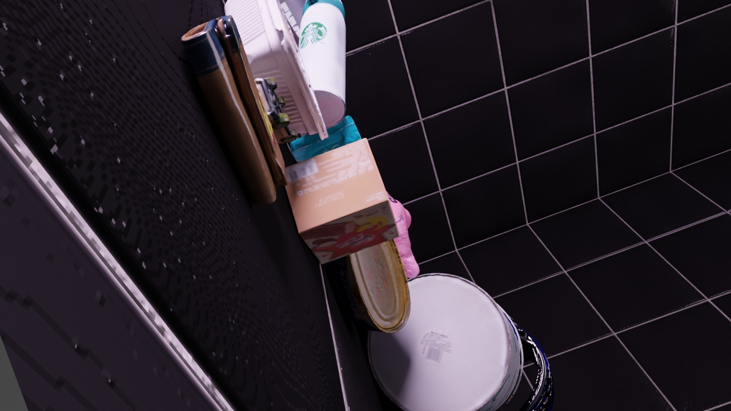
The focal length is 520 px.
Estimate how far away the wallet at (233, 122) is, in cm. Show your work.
Edge pixels: (196, 26), (276, 200)
Physical size ≈ 13.0 cm
Size in pixels = √((276 − 196)² + (200 − 26)²) = 192 px
Distance from the camera = focal length × physical size ÷ size in pixels = 520 × 13.0 ÷ 192 = 35.2 cm
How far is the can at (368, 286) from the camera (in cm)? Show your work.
Edge pixels: (360, 250), (390, 333)
Physical size ≈ 10.6 cm
Size in pixels = √((390 − 360)² + (333 − 250)²) = 88 px
Distance from the camera = focal length × physical size ÷ size in pixels = 520 × 10.6 ÷ 88 = 62.6 cm
